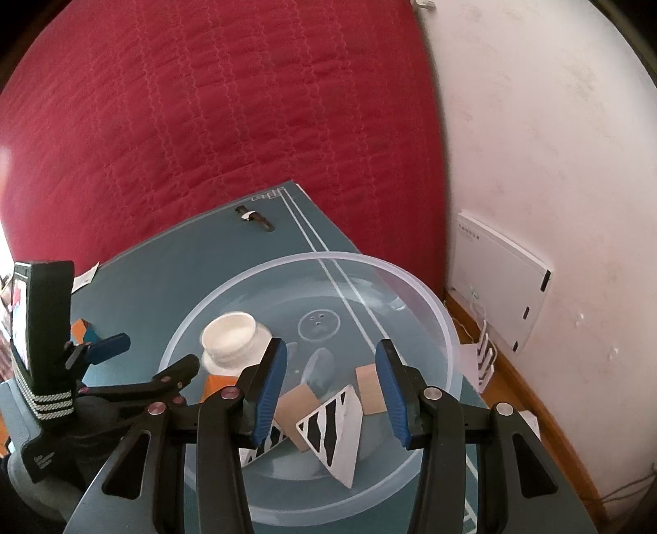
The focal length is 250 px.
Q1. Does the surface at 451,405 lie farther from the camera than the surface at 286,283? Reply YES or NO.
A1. NO

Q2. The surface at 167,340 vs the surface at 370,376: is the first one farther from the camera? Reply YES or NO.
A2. YES

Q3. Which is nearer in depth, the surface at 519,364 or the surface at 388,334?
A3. the surface at 388,334

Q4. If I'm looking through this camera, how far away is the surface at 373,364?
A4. roughly 6.8 in

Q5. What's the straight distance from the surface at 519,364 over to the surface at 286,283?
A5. roughly 32.8 in

